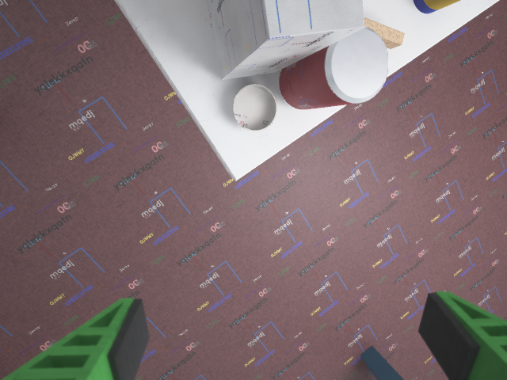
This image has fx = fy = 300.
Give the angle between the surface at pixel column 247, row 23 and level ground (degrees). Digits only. 90
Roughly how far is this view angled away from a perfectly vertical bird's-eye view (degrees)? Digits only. 20
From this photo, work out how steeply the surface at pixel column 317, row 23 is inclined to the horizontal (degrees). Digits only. 0
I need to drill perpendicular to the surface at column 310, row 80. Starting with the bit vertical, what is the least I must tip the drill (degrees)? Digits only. 90
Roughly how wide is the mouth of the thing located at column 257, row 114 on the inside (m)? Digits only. 0.052
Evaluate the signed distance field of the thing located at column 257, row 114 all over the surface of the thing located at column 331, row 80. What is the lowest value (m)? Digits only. 0.013
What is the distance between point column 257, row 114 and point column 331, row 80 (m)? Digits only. 0.124
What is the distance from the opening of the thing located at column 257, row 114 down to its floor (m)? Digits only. 0.010
